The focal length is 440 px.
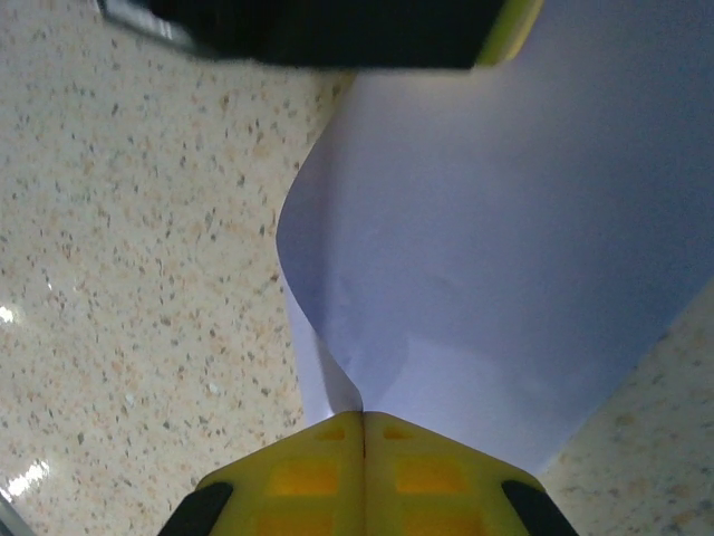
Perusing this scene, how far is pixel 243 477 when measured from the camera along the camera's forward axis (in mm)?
65

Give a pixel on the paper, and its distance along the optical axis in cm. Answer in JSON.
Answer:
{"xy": [502, 247], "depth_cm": 11.6}

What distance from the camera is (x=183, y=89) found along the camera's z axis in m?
0.142

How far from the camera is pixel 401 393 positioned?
133 millimetres

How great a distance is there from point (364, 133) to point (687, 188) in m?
0.080

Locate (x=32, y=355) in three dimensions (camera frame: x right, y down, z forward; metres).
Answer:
(-0.139, 0.036, 0.185)

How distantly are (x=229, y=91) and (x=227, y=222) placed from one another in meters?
0.041

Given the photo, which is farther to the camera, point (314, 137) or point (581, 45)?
point (314, 137)

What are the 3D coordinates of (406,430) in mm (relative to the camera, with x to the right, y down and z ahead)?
(9, 29, 80)

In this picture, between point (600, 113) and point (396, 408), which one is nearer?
point (600, 113)

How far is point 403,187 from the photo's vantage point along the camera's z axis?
0.122 metres

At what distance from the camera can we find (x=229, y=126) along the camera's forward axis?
0.138 meters

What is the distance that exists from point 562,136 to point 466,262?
39mm

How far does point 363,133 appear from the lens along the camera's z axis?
0.123 meters

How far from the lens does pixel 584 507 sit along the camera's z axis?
4.43 inches

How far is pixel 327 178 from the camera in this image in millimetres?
129

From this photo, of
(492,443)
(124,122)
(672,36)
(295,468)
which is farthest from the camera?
(124,122)

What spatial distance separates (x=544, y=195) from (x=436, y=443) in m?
0.069
